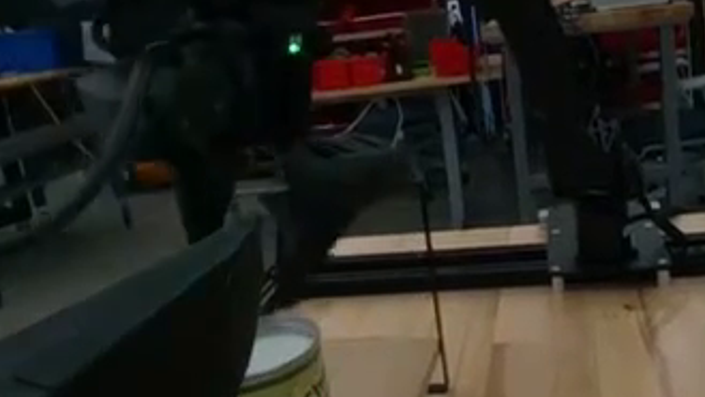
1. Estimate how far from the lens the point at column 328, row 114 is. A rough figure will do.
Approximately 3497 millimetres.
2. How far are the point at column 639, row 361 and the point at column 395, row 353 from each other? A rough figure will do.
~204 millimetres
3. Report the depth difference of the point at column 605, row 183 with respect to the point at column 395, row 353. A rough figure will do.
91 millimetres more distance.
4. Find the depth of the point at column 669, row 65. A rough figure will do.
About 2599 millimetres.
